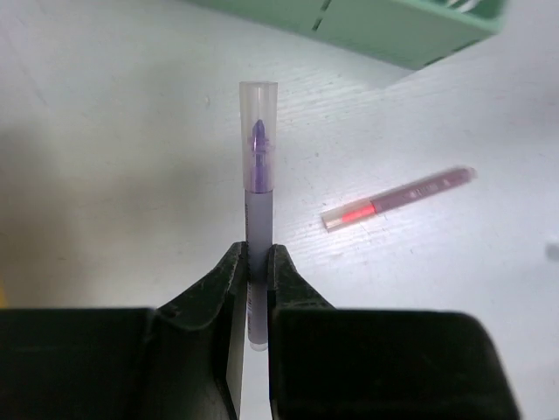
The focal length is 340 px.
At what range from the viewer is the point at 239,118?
0.254 meters

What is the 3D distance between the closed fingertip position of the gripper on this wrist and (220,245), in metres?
0.130

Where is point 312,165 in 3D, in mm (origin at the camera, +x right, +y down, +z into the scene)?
(30, -36, 263)

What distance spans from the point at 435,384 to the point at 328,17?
0.213m

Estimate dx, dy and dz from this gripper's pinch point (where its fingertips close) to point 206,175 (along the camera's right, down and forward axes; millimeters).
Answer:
(-45, -46, 113)

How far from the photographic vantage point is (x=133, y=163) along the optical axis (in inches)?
10.22

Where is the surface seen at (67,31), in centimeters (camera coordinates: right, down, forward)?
(-14.5, -12.9, 24.0)

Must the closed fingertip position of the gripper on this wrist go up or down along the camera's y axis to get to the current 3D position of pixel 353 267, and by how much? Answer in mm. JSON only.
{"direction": "down", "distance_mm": 27}

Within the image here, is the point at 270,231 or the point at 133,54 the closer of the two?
the point at 270,231

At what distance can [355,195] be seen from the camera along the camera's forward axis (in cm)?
26.8

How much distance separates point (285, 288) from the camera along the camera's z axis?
0.094m

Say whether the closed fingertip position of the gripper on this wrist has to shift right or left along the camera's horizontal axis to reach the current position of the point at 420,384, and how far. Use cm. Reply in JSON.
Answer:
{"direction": "right", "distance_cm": 1.8}

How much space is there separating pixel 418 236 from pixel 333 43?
0.162 m

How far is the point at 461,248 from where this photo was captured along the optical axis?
10.97 inches

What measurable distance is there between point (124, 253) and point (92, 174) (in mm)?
66

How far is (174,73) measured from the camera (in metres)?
0.247

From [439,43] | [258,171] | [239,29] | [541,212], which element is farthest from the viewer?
[541,212]

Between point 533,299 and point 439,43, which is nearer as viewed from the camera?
point 439,43

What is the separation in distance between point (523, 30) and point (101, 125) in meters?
0.316

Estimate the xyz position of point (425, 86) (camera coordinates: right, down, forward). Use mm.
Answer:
(113, -94, 252)

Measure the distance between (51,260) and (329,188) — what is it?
9.07 inches

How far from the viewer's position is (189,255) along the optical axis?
27.6 cm

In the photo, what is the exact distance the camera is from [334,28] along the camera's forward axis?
0.697 ft

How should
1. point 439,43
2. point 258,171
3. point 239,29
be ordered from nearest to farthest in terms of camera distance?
point 258,171 < point 439,43 < point 239,29

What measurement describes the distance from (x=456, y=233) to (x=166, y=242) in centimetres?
23.4

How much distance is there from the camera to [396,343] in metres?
0.032

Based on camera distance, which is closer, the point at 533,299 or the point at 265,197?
the point at 265,197
